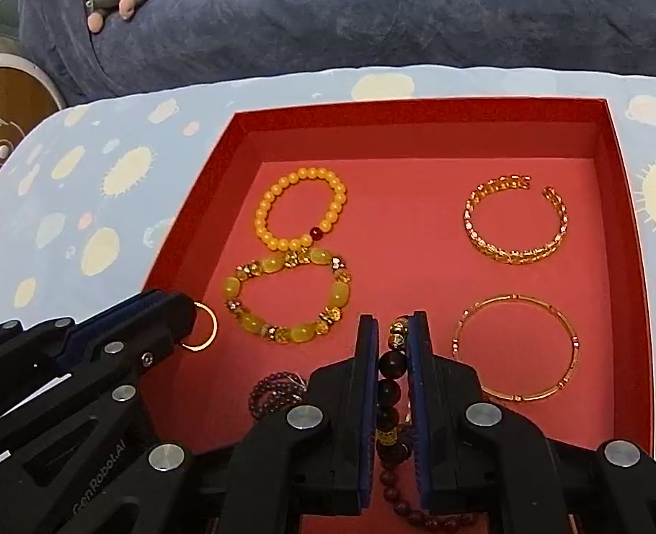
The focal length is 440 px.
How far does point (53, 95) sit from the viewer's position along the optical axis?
1.04 m

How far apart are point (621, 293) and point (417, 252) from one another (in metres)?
0.11

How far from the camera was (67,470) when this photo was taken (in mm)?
76

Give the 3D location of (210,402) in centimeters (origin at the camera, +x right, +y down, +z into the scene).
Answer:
(-6.6, 7.5, 23.4)

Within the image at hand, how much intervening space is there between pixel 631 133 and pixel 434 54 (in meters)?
0.53

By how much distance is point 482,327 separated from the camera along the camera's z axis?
0.683 feet

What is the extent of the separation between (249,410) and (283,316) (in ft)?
0.18

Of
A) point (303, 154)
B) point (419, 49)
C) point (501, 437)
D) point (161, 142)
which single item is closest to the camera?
point (501, 437)

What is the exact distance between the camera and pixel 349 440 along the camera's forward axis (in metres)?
0.08

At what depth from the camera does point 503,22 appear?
1.967 feet

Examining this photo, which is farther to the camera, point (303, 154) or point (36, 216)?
point (36, 216)

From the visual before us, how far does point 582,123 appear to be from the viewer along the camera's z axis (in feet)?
0.71

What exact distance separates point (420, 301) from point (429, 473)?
162mm

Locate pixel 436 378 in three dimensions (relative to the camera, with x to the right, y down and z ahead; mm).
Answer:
(22, 24, 91)

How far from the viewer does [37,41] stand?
3.062ft

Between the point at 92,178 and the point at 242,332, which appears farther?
the point at 92,178

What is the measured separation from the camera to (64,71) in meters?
1.00

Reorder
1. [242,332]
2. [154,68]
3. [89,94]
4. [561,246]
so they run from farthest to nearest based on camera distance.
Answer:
1. [89,94]
2. [154,68]
3. [242,332]
4. [561,246]

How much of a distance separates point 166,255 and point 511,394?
0.19 meters

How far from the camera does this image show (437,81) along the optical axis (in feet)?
1.05

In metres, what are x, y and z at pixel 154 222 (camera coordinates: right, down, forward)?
(-0.138, -0.032, 0.334)

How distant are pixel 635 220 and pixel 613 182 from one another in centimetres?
4.2

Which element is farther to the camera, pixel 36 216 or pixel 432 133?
pixel 36 216
